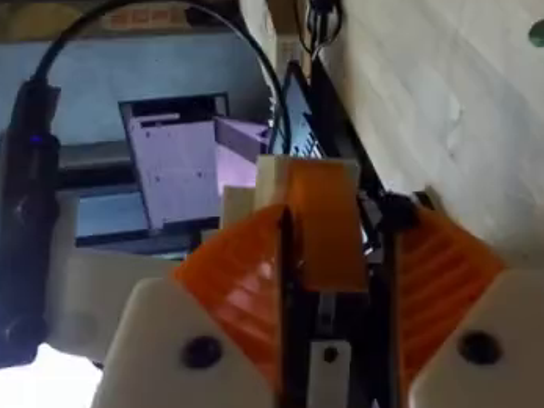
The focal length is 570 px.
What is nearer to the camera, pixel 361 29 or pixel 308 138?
pixel 361 29

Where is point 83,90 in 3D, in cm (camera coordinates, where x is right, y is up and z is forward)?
(-94.8, 57.8, 301.2)

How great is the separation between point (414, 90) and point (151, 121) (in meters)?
1.66

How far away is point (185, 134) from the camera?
6.856 ft

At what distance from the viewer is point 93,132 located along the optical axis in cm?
308.3

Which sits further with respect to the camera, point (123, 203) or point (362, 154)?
point (123, 203)

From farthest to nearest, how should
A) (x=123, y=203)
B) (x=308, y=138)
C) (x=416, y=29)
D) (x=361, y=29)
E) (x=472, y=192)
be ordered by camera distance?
(x=123, y=203), (x=308, y=138), (x=361, y=29), (x=416, y=29), (x=472, y=192)

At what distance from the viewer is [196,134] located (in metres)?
2.10

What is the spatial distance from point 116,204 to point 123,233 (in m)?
0.15

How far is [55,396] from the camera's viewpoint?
2.61 meters

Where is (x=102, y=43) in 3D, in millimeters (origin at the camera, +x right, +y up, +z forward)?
(-840, 806, 2958)

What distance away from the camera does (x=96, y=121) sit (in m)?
3.07

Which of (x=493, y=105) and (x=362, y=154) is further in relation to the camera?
(x=362, y=154)

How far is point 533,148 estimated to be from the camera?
0.34 m

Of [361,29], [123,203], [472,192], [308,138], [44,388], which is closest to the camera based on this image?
[472,192]

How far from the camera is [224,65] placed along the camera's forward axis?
10.094 feet

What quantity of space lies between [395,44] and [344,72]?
0.627 ft

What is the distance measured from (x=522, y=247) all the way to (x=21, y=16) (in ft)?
9.86

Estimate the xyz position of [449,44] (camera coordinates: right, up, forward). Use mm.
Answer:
(142, 128, 448)

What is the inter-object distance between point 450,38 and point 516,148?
0.418 feet

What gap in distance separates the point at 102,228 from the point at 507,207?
2.95 m

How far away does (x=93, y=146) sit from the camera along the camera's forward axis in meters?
3.10

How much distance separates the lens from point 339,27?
29.89 inches
